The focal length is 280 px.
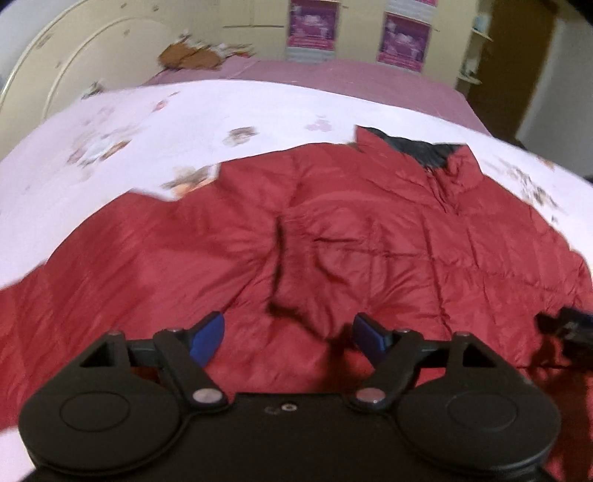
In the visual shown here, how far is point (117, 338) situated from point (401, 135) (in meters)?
0.429

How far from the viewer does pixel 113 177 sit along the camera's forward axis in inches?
11.04

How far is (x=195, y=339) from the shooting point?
116mm

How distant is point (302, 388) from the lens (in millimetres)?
148

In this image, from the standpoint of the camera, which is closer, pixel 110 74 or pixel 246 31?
pixel 110 74

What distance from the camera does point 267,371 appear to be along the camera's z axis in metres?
0.154

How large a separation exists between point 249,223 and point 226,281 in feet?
0.191

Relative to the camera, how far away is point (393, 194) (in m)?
0.255

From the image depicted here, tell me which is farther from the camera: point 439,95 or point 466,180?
point 439,95

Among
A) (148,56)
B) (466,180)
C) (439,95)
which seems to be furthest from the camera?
(439,95)

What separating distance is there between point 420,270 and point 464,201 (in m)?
0.136

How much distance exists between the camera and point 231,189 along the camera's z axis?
24.3cm

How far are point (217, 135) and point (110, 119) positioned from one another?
246mm

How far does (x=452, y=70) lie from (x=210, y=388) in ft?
8.645

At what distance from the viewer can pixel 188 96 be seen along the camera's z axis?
1.360 feet

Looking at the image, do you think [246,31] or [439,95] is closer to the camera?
[439,95]

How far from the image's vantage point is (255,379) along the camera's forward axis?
0.151 metres

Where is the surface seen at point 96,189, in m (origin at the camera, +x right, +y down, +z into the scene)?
(-0.234, -0.074, 0.266)

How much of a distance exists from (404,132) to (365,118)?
0.067 metres

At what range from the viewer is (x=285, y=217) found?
226 mm

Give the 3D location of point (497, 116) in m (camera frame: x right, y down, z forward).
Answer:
(2.290, -1.496, 2.125)

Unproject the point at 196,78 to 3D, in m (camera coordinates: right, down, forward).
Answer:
(-0.508, -0.926, 1.201)

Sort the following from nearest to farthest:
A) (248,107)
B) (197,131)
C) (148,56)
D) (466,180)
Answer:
(466,180) < (197,131) < (248,107) < (148,56)
